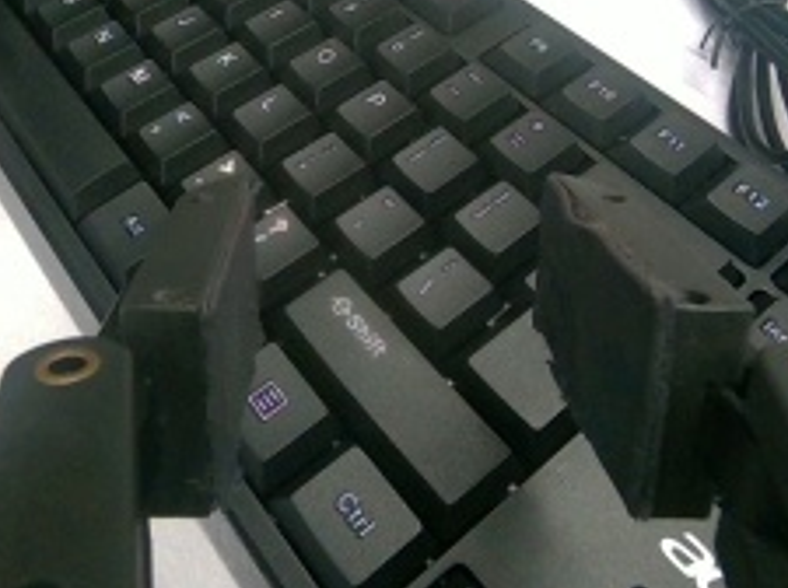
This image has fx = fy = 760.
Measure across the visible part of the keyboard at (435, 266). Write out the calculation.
Physical size ≈ 13.3 cm
Opposite edges: (235, 564), (585, 44)
Apparent size = sqrt((585 - 235)^2 + (564 - 44)^2) = 627 px
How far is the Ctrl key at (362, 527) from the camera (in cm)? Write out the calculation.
Physical size ≈ 1.7 cm
Opposite edges: (311, 566), (398, 501)
Apparent size = sqrt((398 - 311)^2 + (566 - 501)^2) = 109 px
Depth = focal length * physical size / apparent size = 760 * 1.7 / 109 = 11.9 cm
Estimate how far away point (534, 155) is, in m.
0.157
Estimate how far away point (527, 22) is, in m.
0.186
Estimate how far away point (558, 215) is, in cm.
9.2
